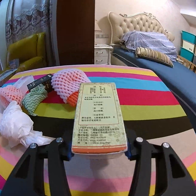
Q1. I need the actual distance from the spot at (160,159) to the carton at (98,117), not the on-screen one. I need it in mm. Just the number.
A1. 73

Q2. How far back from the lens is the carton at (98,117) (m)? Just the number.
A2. 0.093

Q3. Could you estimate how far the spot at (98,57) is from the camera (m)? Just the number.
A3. 1.512

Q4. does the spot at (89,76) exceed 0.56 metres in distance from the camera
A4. no

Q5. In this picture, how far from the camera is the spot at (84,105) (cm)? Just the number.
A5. 10.5

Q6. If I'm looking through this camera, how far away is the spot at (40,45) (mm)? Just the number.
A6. 1096

